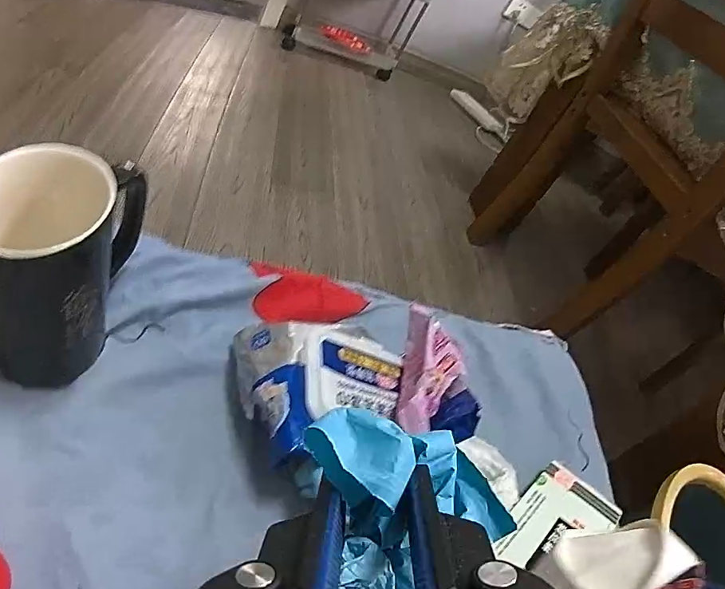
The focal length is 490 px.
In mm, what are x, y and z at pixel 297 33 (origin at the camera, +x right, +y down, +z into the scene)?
(-195, -783, 1312)

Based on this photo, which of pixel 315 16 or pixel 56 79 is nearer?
pixel 56 79

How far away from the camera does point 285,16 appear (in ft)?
4.55

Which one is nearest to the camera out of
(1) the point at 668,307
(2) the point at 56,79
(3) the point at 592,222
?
(2) the point at 56,79

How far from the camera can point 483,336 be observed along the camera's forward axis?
16.24 inches

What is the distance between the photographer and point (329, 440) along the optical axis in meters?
0.10

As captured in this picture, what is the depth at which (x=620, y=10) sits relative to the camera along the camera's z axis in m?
0.66

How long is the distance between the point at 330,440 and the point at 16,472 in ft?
0.68

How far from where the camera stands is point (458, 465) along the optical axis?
0.12 meters

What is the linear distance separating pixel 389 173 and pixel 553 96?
377 mm

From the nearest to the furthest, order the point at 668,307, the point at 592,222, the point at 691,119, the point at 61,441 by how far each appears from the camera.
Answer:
1. the point at 61,441
2. the point at 691,119
3. the point at 668,307
4. the point at 592,222

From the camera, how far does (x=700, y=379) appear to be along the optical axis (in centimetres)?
107.5

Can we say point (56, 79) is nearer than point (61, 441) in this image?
No

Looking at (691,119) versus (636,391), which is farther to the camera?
(636,391)

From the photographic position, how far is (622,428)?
80.2 centimetres

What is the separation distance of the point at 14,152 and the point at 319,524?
23.3 centimetres

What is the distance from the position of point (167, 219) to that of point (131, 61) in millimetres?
583

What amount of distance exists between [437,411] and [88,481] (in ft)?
0.68

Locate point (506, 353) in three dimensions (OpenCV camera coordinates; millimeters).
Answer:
(124, 49, 408)

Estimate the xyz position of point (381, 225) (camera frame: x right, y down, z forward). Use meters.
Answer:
(0.034, -0.126, 0.889)

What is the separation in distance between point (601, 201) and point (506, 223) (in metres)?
0.76

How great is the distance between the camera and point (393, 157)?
3.556 ft

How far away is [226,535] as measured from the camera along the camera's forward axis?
0.23 m
